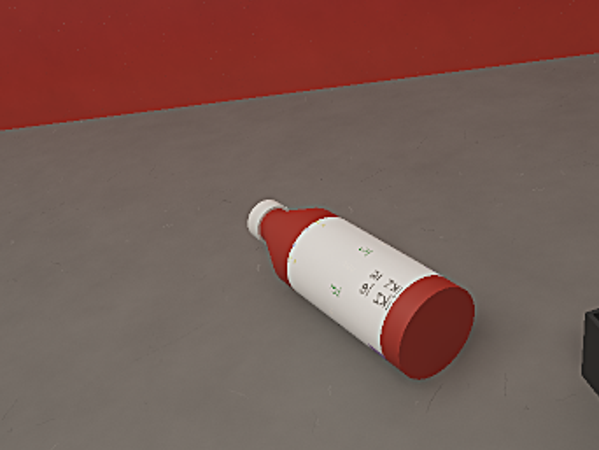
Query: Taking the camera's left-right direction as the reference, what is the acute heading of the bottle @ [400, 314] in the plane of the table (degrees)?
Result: Approx. 55°
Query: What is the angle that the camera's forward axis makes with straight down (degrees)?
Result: Approx. 58°
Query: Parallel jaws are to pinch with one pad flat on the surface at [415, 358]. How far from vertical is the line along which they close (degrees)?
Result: Approx. 90°
